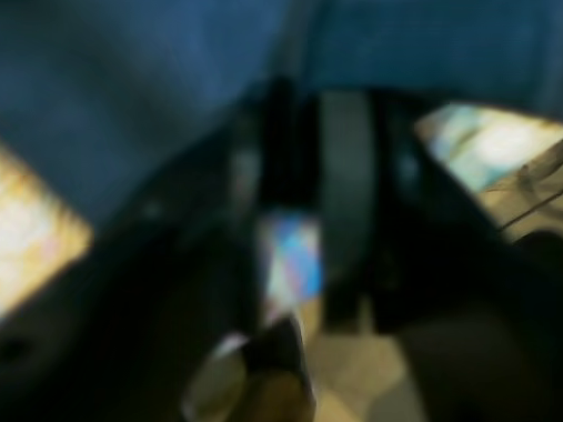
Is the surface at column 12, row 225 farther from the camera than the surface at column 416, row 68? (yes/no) Yes.
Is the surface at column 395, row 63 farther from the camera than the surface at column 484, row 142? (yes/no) No.
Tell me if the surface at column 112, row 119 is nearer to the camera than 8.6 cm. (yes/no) No.
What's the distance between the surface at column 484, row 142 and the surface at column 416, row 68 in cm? 5
